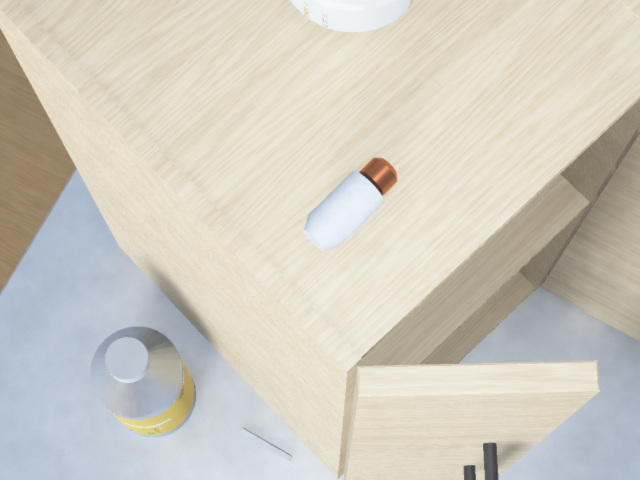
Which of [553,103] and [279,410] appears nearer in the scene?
[553,103]

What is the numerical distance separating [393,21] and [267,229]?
12.2cm

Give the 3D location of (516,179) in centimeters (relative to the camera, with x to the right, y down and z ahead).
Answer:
(9.3, -2.9, 66.2)

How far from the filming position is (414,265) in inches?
25.61

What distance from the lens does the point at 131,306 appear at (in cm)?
115.2

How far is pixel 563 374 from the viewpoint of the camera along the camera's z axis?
63.7 centimetres

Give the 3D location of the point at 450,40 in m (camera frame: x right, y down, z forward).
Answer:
(0.064, -0.097, 0.680)

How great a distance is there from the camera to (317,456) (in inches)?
43.59

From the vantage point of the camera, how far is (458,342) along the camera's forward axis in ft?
3.719

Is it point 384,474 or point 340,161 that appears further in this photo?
point 384,474

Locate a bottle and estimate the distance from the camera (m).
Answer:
(143,381), 0.988 m

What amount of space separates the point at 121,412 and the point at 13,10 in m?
0.402

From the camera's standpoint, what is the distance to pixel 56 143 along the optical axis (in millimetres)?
1922

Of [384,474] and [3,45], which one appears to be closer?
[384,474]

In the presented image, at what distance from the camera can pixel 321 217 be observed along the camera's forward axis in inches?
25.04

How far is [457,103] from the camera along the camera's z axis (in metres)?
0.672

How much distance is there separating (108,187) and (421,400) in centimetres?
31.8

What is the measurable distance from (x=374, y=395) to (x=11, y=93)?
1.409 meters
